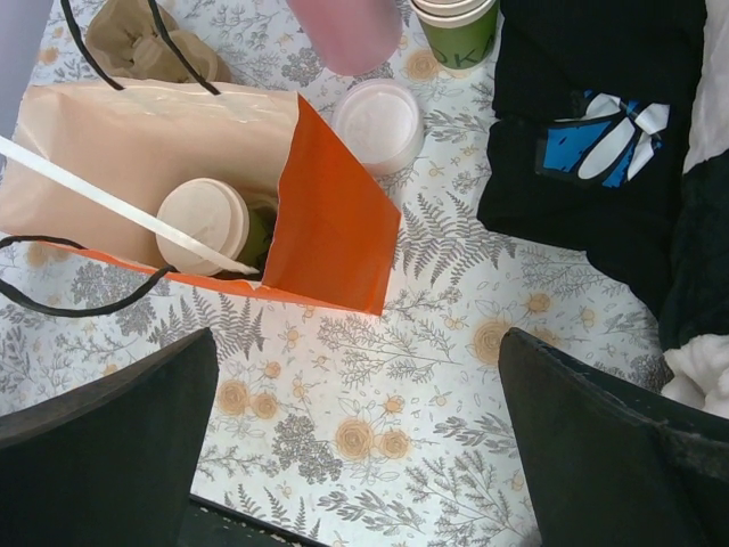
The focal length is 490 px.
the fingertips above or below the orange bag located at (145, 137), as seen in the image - below
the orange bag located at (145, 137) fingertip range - 353 mm
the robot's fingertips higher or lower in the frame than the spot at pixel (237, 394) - higher
